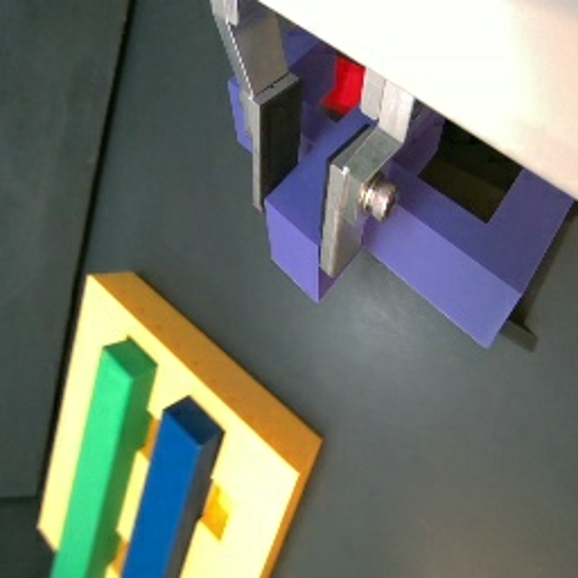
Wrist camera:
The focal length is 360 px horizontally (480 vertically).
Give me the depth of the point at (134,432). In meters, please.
0.295 m
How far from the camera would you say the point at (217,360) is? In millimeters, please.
307 mm
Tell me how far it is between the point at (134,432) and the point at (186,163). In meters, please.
0.186 m
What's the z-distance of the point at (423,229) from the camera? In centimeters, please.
14.7 cm
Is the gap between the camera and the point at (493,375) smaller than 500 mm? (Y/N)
Y
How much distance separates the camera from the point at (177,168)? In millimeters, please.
338 mm
